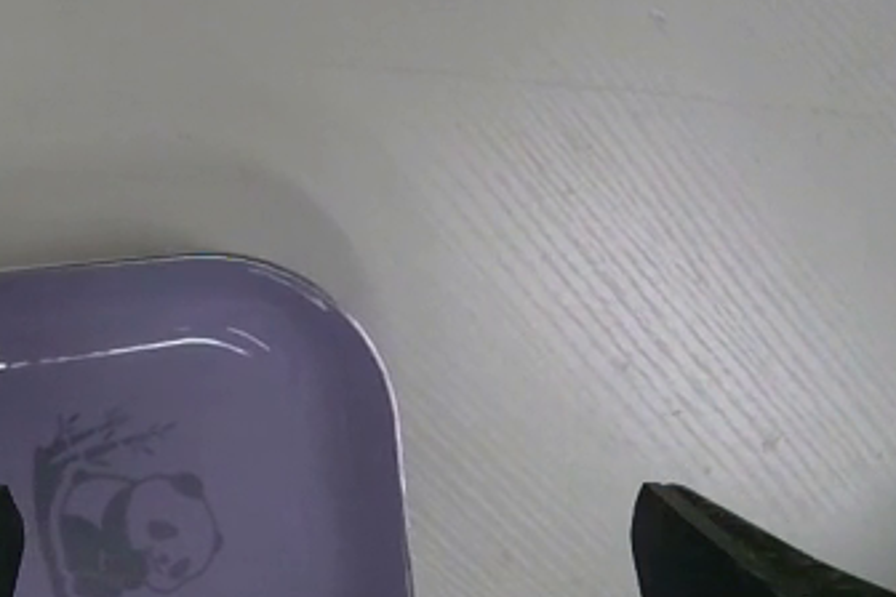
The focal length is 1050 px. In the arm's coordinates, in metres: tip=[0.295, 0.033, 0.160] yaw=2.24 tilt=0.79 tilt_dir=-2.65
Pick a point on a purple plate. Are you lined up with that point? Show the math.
Purple plate: at (185, 417)
Spot straight below the gripper: (251, 396)
Offset right in the picture ~ -0.018 m
Offset up in the picture ~ -0.005 m
Picture right, in the arm's axes = (cos(yaw), sin(yaw)) = (cos(2.24), sin(2.24)) = (-0.620, 0.784)
Picture up, in the arm's axes = (-sin(yaw), cos(yaw)) = (-0.784, -0.620)
Move = offset right * picture right + offset up * picture up = -0.018 * (-0.620, 0.784) + (-0.005) * (-0.784, -0.620) = (0.015, -0.011) m
Target = tip + move = (0.295, 0.033) + (0.015, -0.011) = (0.310, 0.022) m
Length of the move = sqrt(0.015**2 + (-0.011)**2) = 0.019 m
Lined up (within 0.02 m)? 0.019 < 0.02, so yes
